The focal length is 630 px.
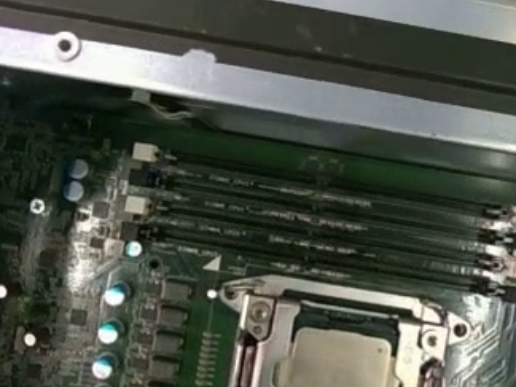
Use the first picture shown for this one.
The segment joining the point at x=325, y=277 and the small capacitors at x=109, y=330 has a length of 8.7 cm.
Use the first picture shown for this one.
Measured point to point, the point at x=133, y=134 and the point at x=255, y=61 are 15.6 cm apart.
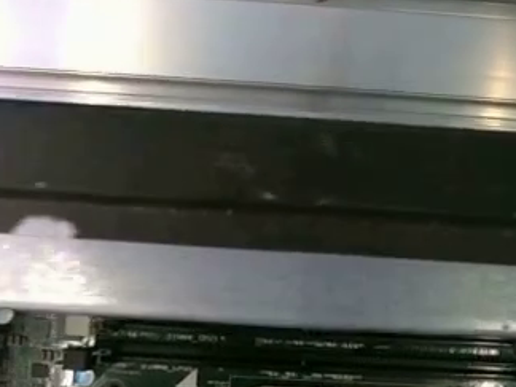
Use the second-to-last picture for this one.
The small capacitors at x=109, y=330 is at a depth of 24.7 cm.
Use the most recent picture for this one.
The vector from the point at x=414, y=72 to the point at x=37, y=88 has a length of 14.0 cm.
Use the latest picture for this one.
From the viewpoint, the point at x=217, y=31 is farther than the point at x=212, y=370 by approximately 3.1 cm.
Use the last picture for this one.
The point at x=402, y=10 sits 23.5 cm from the camera.
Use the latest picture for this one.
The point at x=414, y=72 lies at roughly 23.4 cm from the camera.
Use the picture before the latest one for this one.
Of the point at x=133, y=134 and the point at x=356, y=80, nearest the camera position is the point at x=356, y=80.
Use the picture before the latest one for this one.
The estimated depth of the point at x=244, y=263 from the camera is 25.5 cm.
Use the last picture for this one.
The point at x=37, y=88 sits 23.1 cm from the camera.
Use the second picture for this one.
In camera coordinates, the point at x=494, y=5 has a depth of 23.5 cm.
